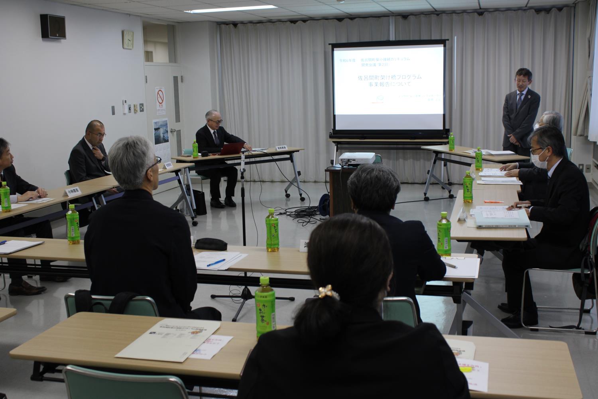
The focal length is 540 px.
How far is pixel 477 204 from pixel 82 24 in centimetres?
547

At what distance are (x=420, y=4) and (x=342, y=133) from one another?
219 cm

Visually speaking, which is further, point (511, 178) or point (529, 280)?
point (511, 178)

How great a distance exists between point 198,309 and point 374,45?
6320 mm

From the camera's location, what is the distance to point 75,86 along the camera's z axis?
6.80 m

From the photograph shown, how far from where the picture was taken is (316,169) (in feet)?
29.4

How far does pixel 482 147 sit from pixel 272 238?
6068 millimetres

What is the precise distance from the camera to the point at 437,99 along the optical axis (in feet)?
25.9

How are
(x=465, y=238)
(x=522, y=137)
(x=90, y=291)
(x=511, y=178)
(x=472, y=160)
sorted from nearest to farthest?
(x=90, y=291) < (x=465, y=238) < (x=511, y=178) < (x=522, y=137) < (x=472, y=160)

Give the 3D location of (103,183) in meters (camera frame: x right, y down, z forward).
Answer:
(-1.90, -0.15, 5.28)

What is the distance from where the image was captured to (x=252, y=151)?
23.2 ft

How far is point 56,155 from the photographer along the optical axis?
258 inches

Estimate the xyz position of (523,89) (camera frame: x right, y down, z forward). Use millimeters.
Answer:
(2746, -1350, 6672)

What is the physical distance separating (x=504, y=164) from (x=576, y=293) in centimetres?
253

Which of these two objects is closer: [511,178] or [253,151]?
[511,178]

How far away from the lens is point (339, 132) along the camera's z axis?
842 cm

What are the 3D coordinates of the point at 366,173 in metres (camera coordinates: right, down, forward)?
(0.29, -0.11, 2.31)

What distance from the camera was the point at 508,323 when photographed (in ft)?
11.0

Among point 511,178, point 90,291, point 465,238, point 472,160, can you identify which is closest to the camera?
point 90,291

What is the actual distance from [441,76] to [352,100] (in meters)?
1.34

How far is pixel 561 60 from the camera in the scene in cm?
767

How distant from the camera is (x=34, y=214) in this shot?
20.2 feet

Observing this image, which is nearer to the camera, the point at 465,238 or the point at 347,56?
the point at 465,238
